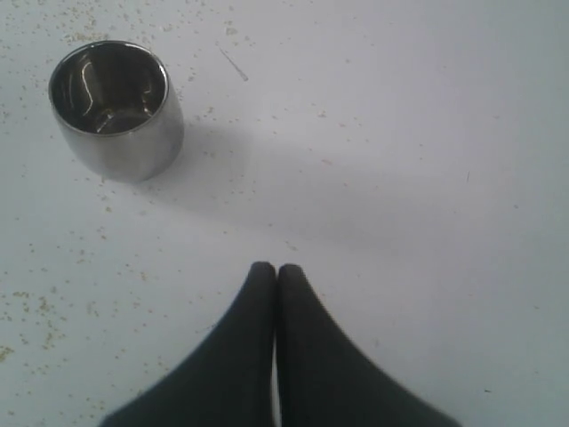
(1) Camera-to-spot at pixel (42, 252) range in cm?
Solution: 30.3
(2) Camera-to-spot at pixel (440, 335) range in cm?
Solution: 30.3
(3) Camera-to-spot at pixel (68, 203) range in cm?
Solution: 31.9
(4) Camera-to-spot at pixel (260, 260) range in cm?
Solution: 31.4
